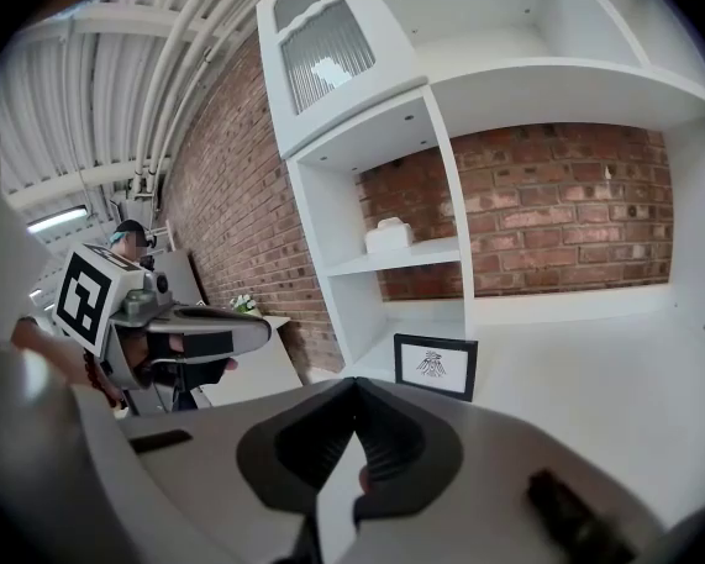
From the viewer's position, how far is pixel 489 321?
450mm

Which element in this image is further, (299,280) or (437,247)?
(299,280)

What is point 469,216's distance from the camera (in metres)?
0.469

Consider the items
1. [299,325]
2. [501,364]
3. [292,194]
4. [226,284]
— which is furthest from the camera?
[226,284]

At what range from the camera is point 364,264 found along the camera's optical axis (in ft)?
1.089

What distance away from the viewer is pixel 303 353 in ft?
3.721

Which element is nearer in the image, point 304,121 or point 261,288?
point 304,121

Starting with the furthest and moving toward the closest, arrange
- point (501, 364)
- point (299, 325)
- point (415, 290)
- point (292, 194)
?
1. point (299, 325)
2. point (292, 194)
3. point (415, 290)
4. point (501, 364)

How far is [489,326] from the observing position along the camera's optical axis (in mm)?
443

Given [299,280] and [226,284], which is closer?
[299,280]

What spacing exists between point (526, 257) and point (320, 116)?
614 millimetres

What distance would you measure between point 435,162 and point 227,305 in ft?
6.156

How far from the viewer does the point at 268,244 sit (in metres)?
0.954

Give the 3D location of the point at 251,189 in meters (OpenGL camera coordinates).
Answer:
(-0.554, 0.510, -0.893)

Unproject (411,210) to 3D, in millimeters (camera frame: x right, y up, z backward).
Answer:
(184, 225, -548)

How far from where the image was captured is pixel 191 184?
1310mm

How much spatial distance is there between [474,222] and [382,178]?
317 millimetres

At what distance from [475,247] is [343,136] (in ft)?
1.504

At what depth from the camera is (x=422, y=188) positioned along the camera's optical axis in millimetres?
508

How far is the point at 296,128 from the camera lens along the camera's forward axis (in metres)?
0.290

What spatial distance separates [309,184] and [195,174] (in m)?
1.713

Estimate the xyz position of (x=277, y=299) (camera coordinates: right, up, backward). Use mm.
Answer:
(-453, -103, -1072)

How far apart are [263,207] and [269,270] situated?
0.351 meters
